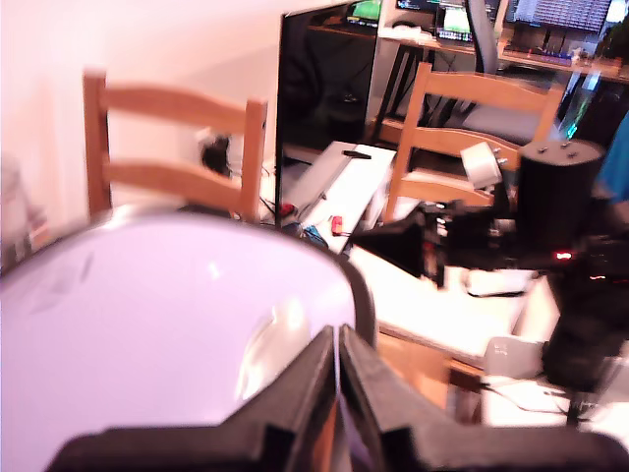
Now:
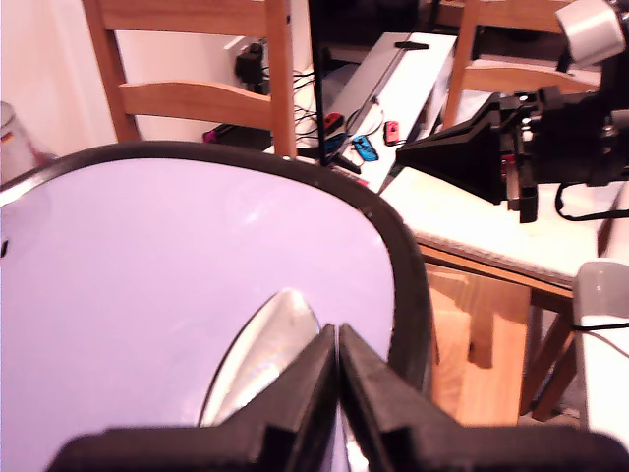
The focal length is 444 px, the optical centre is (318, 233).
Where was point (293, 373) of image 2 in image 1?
on the gripper
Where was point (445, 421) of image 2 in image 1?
on the gripper
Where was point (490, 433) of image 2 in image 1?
on the gripper
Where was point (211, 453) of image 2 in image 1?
on the gripper
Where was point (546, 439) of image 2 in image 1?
on the gripper
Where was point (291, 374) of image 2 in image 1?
on the gripper
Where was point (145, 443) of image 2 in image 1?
on the gripper
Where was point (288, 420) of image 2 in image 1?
on the gripper
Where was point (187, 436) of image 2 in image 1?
on the gripper
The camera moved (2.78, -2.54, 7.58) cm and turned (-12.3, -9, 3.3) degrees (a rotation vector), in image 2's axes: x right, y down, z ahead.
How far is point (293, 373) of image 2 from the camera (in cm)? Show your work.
In image 1: it moves with the camera, so can't triangulate
Depth ≈ 9.9 cm
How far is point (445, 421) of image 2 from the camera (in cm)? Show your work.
In image 1: it moves with the camera, so can't triangulate
Depth ≈ 7.9 cm
